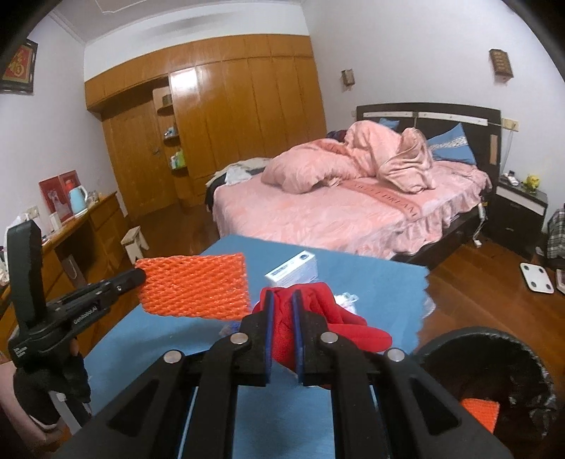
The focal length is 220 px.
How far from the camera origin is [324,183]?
112.8cm

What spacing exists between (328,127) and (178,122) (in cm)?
237.9

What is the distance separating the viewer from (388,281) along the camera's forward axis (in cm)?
40.0

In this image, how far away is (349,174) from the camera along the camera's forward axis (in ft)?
3.838

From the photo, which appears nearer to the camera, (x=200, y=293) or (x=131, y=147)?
(x=200, y=293)

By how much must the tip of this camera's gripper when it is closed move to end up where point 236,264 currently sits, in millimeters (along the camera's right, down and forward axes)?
(-43, -16, 63)

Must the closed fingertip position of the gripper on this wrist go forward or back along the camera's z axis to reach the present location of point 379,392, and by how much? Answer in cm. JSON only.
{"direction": "back", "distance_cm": 6.8}

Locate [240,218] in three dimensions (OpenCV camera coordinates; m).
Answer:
(-0.187, -0.101, 0.939)

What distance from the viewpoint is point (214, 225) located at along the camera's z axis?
7.507 ft

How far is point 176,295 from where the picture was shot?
0.198 meters

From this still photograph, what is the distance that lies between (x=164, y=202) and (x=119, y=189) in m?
0.869

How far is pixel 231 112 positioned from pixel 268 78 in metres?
0.810

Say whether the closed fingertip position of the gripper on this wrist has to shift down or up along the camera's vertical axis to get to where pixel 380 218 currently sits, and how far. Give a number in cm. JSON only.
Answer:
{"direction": "up", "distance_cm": 12.2}

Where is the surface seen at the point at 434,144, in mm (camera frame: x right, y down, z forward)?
(1339, -849, 1430)

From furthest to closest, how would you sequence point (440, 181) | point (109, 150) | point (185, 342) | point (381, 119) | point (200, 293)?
point (109, 150) > point (381, 119) > point (440, 181) > point (185, 342) > point (200, 293)

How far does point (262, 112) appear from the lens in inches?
110.65

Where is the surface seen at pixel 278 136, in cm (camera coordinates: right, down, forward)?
(-6.7, -161.8, 307.2)

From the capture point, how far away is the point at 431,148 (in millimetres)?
1447

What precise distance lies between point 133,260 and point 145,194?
1799 millimetres

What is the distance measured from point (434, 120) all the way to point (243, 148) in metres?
2.533

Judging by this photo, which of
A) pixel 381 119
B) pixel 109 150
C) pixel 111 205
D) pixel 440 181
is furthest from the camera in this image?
pixel 109 150

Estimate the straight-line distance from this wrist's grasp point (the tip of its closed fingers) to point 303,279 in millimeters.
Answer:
300

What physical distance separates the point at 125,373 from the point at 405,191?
121.0 cm

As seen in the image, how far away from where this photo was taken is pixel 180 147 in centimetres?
274.2

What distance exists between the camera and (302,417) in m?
0.207

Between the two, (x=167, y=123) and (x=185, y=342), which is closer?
(x=185, y=342)
